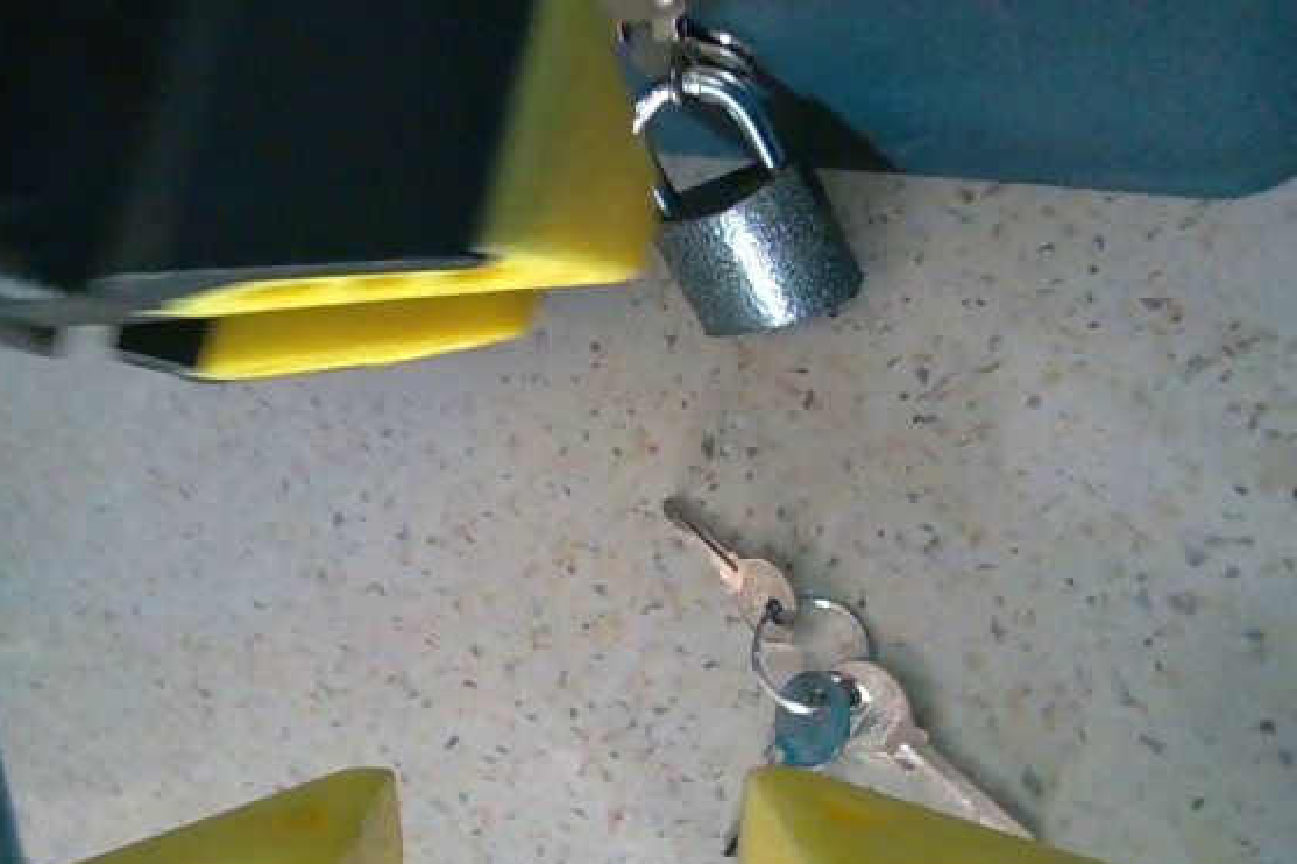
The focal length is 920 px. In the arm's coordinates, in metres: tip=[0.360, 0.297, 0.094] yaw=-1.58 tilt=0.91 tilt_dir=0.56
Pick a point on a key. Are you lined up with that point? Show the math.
Key: pixel (886, 727)
Going straight down, the gripper lands at: (844, 773)
Offset right in the image ≈ 0.008 m
Offset up in the image ≈ 0.008 m
Image right, in the arm's axes = (cos(yaw), sin(yaw)) = (cos(-1.58), sin(-1.58)) = (-0.009, -1.000)
Image up, in the arm's axes = (-sin(yaw), cos(yaw)) = (1.000, -0.009)
Move = offset right × image right + offset up × image up = 0.008 × (-0.009, -1.000) + 0.008 × (1.000, -0.009) = (0.008, -0.008) m
New position = tip + move = (0.360, 0.297) + (0.008, -0.008) = (0.368, 0.289) m
Length of the move = √(0.008² + (-0.008)²) = 0.011 m
Lined up (within 0.02 m)? 0.011 < 0.02, so yes
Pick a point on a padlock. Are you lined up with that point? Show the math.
Padlock: pixel (750, 243)
Going straight down, the gripper lands at: (844, 773)
Offset right in the image ≈ 0.000 m
Offset up in the image ≈ 0.092 m
Image right, in the arm's axes = (cos(yaw), sin(yaw)) = (cos(-1.58), sin(-1.58)) = (-0.009, -1.000)
Image up, in the arm's axes = (-sin(yaw), cos(yaw)) = (1.000, -0.009)
Move = offset right × image right + offset up × image up = 0.000 × (-0.009, -1.000) + 0.092 × (1.000, -0.009) = (0.092, -0.001) m
New position = tip + move = (0.360, 0.297) + (0.092, -0.001) = (0.452, 0.296) m
Length of the move = √(0.092² + (-0.001)²) = 0.092 m
Lined up (within 0.02 m)? 0.092 ≥ 0.02, so no
